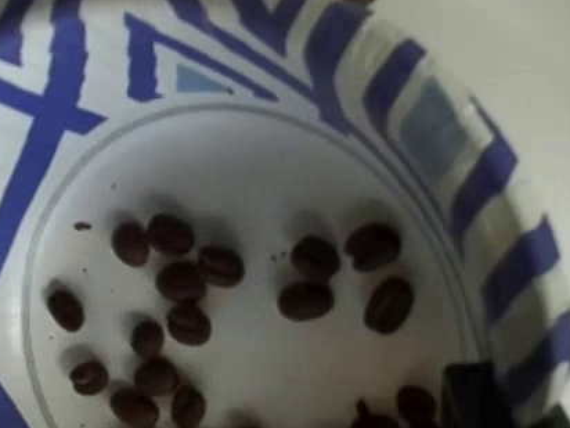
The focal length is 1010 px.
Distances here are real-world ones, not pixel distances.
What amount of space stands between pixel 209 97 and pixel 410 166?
4.0 centimetres

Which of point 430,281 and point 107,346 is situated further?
point 107,346

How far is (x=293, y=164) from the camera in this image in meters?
0.184

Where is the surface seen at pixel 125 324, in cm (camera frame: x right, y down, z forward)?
(-3.2, 2.2, 20.3)

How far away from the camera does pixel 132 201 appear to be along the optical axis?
195 mm

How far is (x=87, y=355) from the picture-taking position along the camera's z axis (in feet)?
0.674

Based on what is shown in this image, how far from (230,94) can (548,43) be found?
0.183 feet

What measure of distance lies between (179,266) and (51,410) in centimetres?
4.2

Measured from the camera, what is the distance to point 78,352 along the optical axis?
20.5cm

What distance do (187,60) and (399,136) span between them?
4.1 centimetres

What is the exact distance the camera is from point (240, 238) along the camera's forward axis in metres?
0.193

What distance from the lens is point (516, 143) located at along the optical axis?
0.601 feet

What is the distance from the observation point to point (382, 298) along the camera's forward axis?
0.184m

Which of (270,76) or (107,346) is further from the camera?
(107,346)

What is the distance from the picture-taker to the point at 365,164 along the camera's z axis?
178 millimetres

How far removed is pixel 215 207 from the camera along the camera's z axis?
192 mm

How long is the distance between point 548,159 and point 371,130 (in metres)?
0.037

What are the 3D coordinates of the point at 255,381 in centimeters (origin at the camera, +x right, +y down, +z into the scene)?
(-0.6, 3.3, 19.8)

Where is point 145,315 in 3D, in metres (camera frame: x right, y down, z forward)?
(-0.028, 0.020, 0.202)
